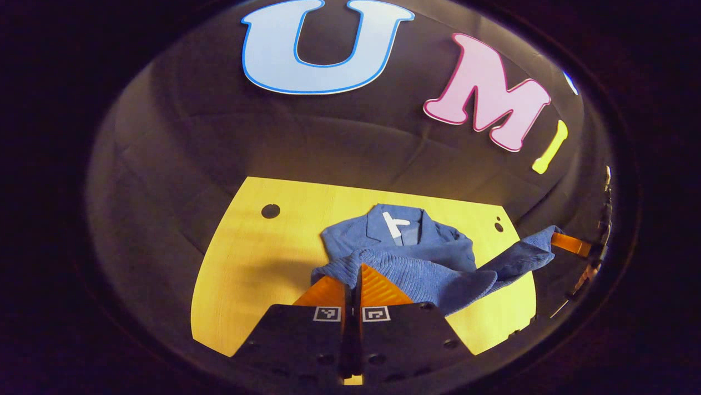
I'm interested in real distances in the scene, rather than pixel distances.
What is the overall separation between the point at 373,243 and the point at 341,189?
8.53 inches

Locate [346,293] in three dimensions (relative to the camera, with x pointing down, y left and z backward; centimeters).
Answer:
(6.8, 0.3, -9.6)

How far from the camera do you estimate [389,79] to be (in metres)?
0.252

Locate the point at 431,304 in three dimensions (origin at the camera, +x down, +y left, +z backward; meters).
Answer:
(0.061, -0.041, -0.067)

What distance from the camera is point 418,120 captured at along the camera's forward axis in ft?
1.076

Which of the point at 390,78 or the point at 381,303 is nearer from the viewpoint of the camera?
the point at 381,303

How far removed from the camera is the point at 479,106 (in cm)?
25.6

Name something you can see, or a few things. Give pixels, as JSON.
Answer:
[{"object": "yellow table", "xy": [257, 258]}, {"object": "blue ribbed garment", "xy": [418, 258]}]

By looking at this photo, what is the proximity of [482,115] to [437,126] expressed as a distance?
0.121 meters

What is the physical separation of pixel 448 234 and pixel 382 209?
232 mm

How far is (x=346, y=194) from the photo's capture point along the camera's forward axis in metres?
0.550

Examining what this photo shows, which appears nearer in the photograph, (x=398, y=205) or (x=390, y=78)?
(x=390, y=78)

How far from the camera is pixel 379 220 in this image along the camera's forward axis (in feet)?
1.620

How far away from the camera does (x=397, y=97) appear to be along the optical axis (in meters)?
0.285

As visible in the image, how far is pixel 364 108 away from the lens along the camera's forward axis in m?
0.315

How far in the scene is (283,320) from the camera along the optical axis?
0.193 ft

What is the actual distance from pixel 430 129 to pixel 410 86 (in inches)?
4.92

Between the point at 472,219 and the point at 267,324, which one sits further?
the point at 472,219
